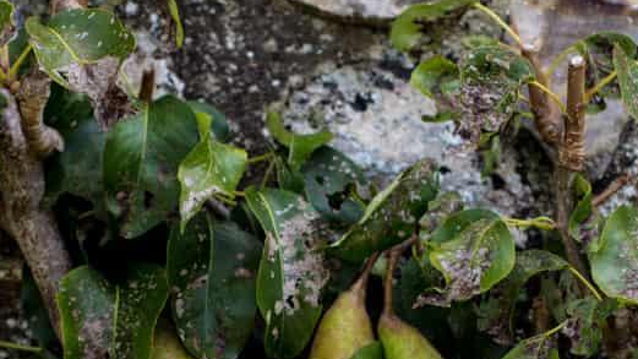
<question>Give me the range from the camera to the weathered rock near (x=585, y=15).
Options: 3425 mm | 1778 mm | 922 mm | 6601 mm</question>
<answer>922 mm</answer>
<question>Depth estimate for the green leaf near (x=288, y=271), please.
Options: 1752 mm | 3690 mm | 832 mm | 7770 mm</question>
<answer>832 mm</answer>
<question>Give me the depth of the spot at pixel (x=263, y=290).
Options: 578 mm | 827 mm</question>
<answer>827 mm</answer>
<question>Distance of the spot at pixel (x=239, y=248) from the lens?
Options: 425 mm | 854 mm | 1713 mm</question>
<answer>854 mm</answer>
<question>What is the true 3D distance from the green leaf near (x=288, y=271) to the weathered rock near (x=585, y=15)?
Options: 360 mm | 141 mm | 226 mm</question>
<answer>226 mm</answer>
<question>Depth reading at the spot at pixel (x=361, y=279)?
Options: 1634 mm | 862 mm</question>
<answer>862 mm</answer>
